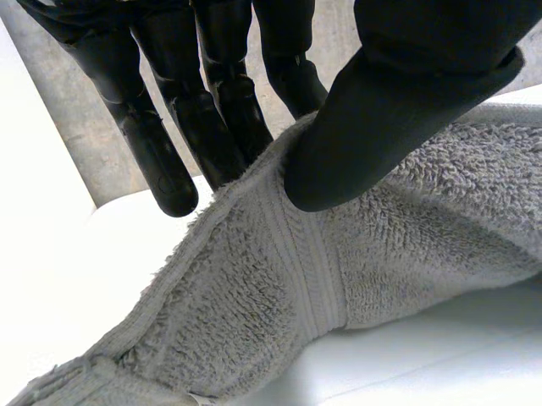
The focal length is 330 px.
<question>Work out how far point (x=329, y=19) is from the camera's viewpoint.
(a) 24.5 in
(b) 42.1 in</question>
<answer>(a)</answer>
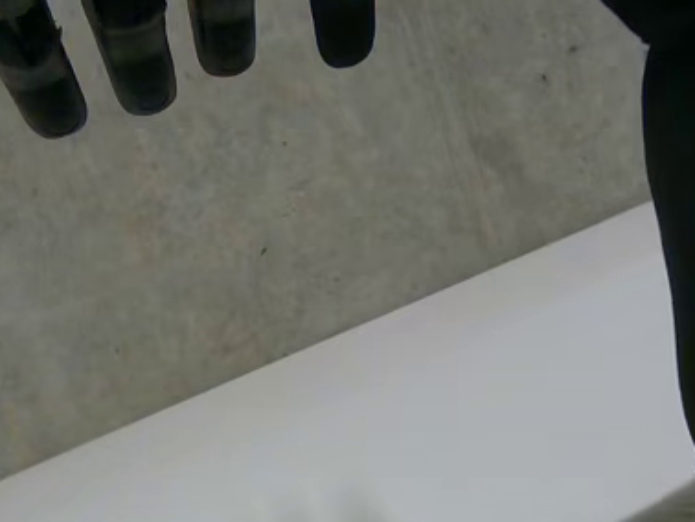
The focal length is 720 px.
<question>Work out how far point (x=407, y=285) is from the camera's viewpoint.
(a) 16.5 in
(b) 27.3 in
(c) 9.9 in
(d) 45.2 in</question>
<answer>(b)</answer>
